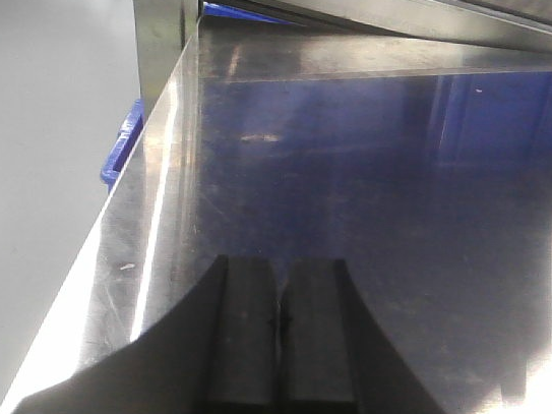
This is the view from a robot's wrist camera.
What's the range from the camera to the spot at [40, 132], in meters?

1.70 m.

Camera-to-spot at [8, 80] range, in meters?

1.91 m.

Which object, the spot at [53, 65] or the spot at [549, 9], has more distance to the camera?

The spot at [53, 65].

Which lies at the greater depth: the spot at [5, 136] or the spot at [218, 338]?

The spot at [5, 136].

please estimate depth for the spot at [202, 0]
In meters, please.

0.50 m.

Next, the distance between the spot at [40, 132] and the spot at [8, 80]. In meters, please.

0.39 m.

